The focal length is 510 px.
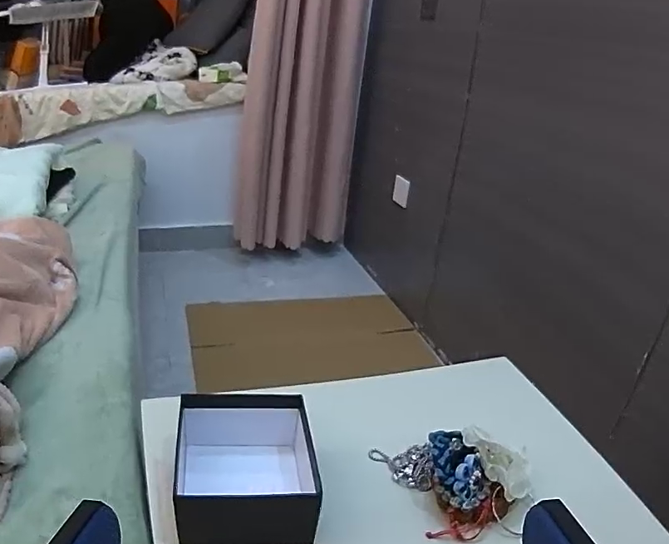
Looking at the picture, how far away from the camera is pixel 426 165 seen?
1.498m

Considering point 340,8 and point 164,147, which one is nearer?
point 340,8

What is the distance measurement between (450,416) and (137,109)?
5.279 feet

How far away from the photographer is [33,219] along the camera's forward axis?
71.4 cm

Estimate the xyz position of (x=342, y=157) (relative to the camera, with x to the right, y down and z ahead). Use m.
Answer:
(0.032, -0.429, 1.890)

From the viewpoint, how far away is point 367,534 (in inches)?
14.39

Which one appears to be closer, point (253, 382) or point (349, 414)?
point (349, 414)

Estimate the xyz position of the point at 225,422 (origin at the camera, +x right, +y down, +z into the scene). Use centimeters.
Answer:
(-9.5, 12.9, 42.3)

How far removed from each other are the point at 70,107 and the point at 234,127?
61.5 cm

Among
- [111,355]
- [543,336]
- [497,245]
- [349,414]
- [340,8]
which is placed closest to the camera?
[349,414]

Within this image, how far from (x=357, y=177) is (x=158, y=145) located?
76.2cm

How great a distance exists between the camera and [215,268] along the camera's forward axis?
1.846m

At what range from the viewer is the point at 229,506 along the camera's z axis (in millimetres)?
317

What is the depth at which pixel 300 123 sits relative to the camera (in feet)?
5.735

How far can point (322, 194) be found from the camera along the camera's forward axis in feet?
6.384

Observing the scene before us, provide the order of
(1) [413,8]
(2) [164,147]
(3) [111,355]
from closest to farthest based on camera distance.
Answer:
(3) [111,355], (1) [413,8], (2) [164,147]

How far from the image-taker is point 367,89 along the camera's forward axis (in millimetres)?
1857

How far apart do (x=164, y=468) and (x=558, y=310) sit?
86.7cm

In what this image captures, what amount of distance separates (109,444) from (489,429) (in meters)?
0.381

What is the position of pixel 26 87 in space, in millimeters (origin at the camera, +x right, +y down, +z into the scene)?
(-1129, -742, 1589)

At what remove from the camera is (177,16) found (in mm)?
2342

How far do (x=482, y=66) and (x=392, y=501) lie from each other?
1.138 m

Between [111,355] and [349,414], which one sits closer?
[349,414]
